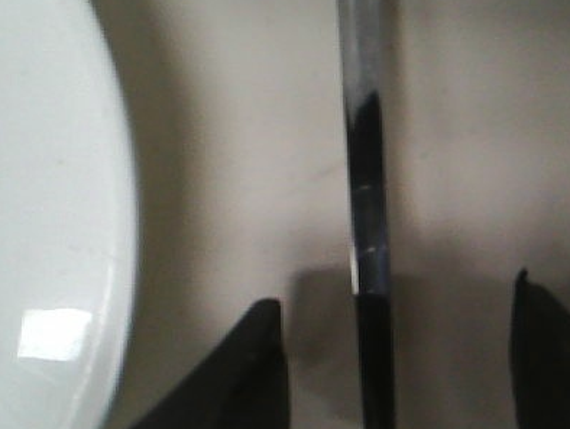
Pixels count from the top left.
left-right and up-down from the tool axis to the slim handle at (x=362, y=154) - Left 0.8 centimetres, then up 2.4 centimetres.
